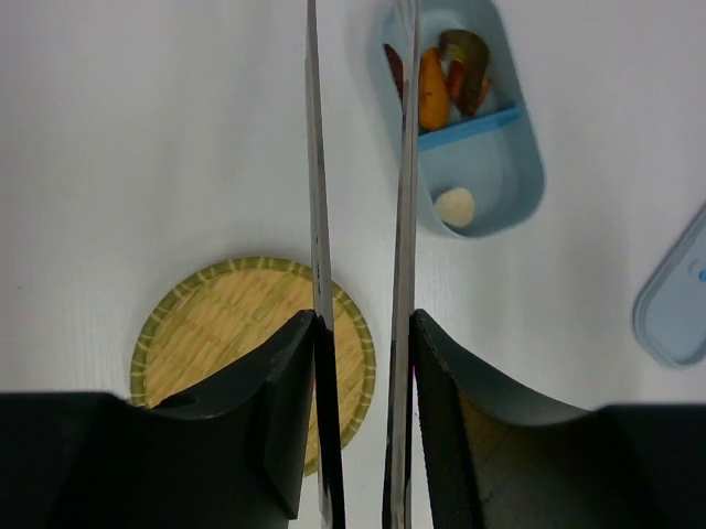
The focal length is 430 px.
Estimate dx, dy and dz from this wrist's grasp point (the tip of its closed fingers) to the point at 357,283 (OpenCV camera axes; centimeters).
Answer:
(-0.1, -0.4, 20.4)

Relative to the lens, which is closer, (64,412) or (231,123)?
(64,412)

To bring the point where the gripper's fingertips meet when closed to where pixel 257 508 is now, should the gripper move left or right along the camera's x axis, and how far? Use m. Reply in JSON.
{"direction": "left", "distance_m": 0.019}

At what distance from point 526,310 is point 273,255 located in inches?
9.13

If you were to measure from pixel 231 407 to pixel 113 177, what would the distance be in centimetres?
29.8

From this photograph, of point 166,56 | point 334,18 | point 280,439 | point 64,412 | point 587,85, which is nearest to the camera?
point 64,412

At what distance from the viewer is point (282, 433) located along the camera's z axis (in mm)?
91

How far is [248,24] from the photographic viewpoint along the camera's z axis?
0.32 metres

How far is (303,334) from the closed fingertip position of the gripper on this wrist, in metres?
0.03

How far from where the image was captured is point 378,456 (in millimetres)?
368

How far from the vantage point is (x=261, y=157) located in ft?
1.08

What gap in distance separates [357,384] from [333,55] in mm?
259

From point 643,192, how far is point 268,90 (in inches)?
14.15

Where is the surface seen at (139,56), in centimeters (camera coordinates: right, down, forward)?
(-15.7, -14.9, 30.5)

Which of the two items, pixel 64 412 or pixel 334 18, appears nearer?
pixel 64 412

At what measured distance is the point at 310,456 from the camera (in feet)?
1.10

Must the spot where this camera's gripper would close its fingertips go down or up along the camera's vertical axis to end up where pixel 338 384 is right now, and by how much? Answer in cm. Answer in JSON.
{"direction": "down", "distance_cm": 7.5}

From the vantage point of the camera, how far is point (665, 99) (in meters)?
0.41

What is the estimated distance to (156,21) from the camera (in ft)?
1.00

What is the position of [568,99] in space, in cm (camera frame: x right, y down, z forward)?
(19.0, -15.0, 38.6)

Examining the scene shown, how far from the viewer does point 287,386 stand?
9.5 centimetres

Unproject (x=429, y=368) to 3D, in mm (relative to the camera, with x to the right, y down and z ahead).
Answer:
(17, 25, 103)

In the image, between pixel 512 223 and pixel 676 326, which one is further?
pixel 676 326

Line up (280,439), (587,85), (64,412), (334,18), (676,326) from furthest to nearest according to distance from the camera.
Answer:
(676,326) > (587,85) > (334,18) > (280,439) > (64,412)

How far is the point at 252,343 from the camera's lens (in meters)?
0.33

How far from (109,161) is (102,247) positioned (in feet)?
0.20
